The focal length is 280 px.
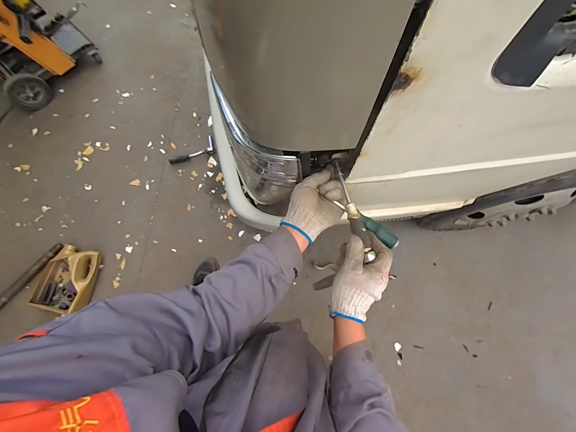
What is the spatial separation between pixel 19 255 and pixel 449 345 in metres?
2.065

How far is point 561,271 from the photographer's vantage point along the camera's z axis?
136.0 cm

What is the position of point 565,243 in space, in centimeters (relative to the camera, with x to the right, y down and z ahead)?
(137.7, 13.7, 137.1)

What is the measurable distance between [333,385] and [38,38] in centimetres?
195.8

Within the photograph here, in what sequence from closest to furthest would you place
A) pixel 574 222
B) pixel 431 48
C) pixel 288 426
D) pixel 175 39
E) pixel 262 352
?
pixel 431 48 → pixel 288 426 → pixel 262 352 → pixel 574 222 → pixel 175 39

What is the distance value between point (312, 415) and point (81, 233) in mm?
1506

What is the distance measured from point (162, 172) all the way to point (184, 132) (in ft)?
0.844

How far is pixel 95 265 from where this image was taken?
130.3cm

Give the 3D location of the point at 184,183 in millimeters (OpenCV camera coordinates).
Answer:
(-547, -171, 1459)

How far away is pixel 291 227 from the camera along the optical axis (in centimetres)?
46.0

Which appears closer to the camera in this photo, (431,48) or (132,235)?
(431,48)

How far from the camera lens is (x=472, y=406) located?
122.3cm

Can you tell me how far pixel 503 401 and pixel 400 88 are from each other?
5.176 feet

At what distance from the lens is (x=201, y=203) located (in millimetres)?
1428

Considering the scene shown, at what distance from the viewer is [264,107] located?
419 millimetres

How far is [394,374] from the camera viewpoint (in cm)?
123.6

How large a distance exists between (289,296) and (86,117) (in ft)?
4.918

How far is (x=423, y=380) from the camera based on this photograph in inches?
48.75

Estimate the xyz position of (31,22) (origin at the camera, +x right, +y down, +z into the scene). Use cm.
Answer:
(-120.3, -91.0, 129.8)

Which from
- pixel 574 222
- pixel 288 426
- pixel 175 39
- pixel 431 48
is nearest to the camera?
pixel 431 48

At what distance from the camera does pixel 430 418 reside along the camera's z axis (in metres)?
1.197

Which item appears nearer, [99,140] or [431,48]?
[431,48]

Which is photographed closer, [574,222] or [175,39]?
[574,222]
